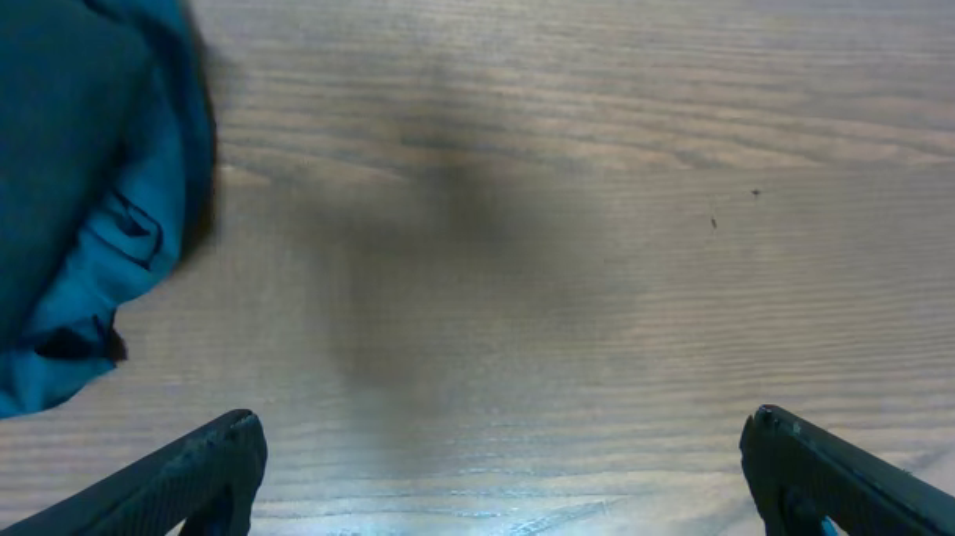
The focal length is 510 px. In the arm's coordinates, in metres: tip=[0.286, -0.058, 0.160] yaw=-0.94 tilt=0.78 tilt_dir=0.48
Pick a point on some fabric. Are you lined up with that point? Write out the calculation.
Fabric: pixel (105, 129)
Where the gripper would land if lowered straight down: (449, 425)
Error right in the image: about -0.143 m
Error up in the image: about 0.107 m
Image right, in the arm's axes = (cos(yaw), sin(yaw)) = (cos(-0.94), sin(-0.94)) = (0.590, -0.808)
Image up, in the arm's axes = (-sin(yaw), cos(yaw)) = (0.808, 0.590)
Move = error right * image right + error up * image up = -0.143 * (0.590, -0.808) + 0.107 * (0.808, 0.590) = (0.002, 0.179) m
New position = tip + move = (0.286, -0.058) + (0.002, 0.179) = (0.288, 0.121) m
Length of the move = sqrt(0.002^2 + 0.179^2) = 0.179 m
Lined up (within 0.02 m)? 0.179 >= 0.02, so no
